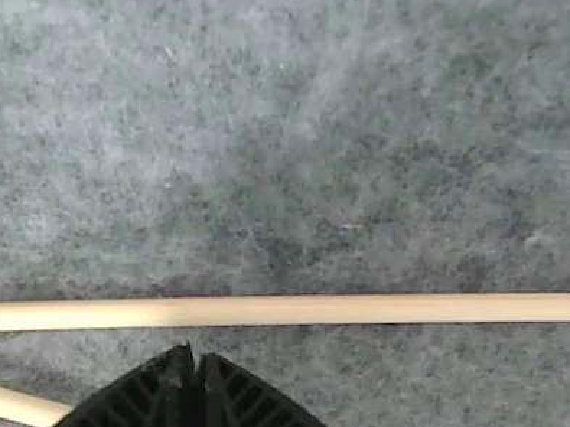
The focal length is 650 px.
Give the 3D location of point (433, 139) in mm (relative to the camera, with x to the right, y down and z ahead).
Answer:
(28, -14, 128)

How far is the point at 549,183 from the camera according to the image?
131mm

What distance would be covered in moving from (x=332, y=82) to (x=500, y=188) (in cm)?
3.8

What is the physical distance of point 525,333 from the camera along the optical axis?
0.134 metres

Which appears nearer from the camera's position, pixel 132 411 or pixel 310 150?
pixel 132 411

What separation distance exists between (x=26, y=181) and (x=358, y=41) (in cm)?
6.8

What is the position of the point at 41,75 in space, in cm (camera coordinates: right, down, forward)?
(-4.6, -2.6, 12.2)

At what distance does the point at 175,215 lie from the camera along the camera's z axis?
0.414ft

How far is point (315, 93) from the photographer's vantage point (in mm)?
126

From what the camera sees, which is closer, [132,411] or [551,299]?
[132,411]

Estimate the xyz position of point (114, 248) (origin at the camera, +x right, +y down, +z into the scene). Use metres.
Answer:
(-0.033, 0.007, 0.126)

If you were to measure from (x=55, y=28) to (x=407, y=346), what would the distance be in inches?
3.62

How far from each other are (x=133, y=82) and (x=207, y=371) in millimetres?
56

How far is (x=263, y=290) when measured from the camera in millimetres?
128

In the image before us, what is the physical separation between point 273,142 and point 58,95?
0.042 m

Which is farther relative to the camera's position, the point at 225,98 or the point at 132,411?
the point at 225,98

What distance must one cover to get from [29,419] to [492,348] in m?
0.095

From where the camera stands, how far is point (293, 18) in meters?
0.124

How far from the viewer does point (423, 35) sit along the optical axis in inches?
4.95

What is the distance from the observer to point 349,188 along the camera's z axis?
128mm

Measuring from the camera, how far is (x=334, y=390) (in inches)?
5.19
